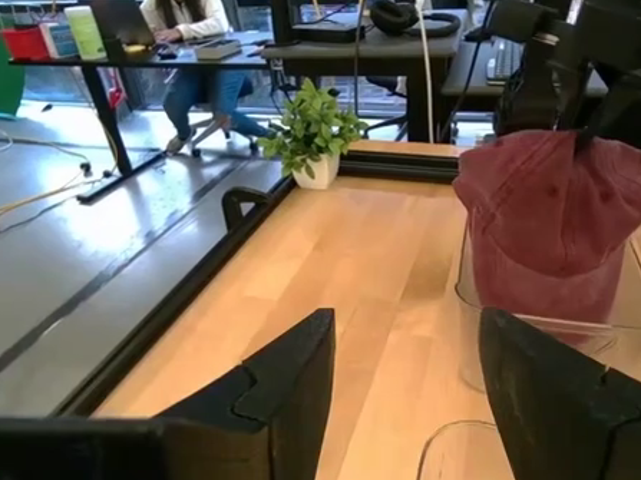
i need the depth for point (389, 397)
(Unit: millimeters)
429 mm

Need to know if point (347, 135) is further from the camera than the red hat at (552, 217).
Yes

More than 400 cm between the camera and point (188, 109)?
No

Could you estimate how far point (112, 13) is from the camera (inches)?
93.0 in

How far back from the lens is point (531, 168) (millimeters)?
376 mm

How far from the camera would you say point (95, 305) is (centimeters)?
197.0 cm

